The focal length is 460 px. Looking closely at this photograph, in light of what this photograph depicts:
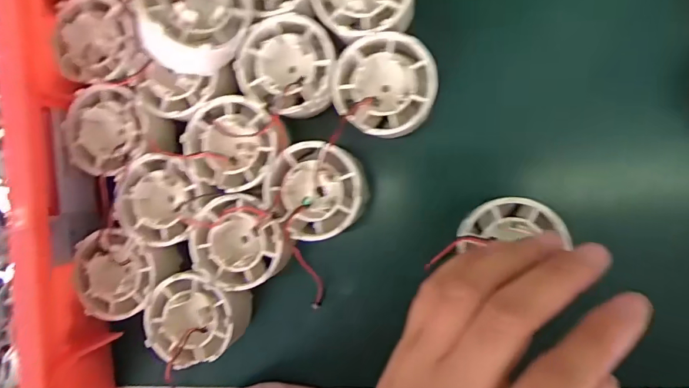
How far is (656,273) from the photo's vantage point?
267mm

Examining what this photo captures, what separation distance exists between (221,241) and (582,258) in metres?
0.183

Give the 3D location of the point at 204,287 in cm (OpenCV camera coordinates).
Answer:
(-7.7, 5.2, 25.4)

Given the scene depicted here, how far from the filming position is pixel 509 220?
22.8 cm

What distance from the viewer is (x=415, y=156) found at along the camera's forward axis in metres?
0.315

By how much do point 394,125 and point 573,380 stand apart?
0.141 metres

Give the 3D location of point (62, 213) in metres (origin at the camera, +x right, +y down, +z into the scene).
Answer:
(-0.162, 0.011, 0.265)

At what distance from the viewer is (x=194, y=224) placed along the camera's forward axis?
0.840ft

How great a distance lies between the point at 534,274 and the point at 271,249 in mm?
139

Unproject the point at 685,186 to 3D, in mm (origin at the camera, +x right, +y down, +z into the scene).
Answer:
(200, -4, 264)

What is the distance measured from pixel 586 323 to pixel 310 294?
16.8 centimetres

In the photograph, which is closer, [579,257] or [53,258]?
[579,257]

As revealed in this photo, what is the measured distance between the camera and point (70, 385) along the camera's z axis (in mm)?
262

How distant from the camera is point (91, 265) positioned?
0.868ft

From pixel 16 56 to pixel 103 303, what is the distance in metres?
0.141

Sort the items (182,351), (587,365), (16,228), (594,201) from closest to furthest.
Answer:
(587,365) < (16,228) < (182,351) < (594,201)

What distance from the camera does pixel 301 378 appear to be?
284mm

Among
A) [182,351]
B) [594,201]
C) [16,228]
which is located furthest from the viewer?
[594,201]

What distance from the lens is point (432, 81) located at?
0.232 m

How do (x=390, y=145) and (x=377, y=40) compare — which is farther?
(x=390, y=145)

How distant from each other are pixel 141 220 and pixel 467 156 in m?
0.212

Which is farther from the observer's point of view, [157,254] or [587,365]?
[157,254]

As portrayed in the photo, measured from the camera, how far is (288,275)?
0.944ft
